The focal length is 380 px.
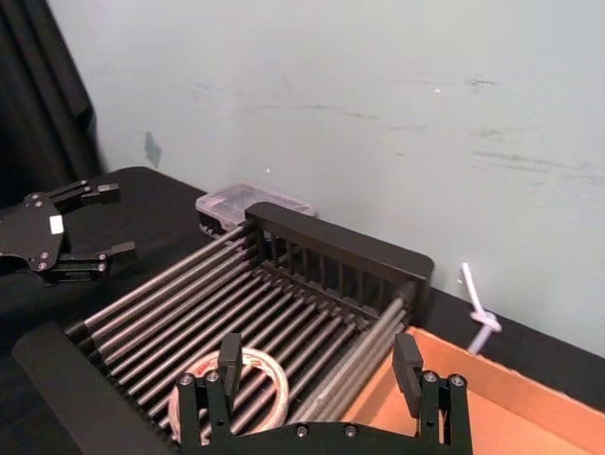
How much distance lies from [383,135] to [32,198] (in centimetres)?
34.0

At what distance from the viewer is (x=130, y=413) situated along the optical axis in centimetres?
22.0

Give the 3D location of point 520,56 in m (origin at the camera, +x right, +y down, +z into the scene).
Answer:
(0.164, -0.129, 0.282)

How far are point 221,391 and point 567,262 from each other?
0.317 meters

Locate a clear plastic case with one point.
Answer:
(241, 203)

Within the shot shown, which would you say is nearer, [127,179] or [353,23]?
[353,23]

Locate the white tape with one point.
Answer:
[241,385]

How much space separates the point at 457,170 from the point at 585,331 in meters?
0.187

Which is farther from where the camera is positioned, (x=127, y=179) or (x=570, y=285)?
(x=127, y=179)

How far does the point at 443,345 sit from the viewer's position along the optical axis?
0.307m

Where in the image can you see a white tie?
(478,304)

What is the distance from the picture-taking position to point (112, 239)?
0.568 m

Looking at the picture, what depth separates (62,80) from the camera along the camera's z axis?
0.854 metres

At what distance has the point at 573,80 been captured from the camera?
267 millimetres

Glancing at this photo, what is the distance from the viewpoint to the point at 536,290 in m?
0.351

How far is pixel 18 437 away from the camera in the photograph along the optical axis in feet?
1.002

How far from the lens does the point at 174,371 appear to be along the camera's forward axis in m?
0.329

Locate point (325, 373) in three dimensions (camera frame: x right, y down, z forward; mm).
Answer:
(20, 129, 330)

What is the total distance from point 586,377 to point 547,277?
8.7cm

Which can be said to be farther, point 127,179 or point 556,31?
point 127,179
